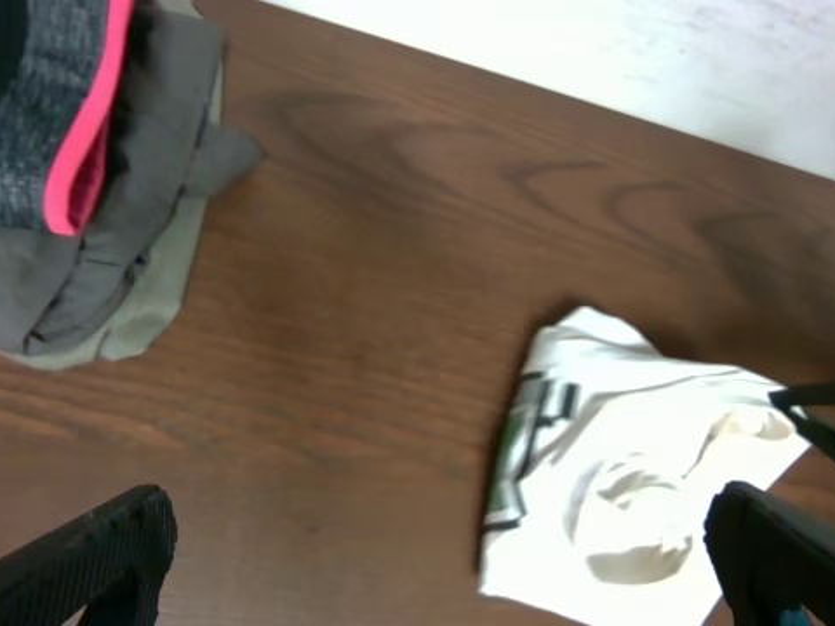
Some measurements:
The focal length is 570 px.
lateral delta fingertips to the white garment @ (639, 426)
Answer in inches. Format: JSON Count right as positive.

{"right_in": 5.0}

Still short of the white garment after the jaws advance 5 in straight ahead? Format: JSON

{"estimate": true}

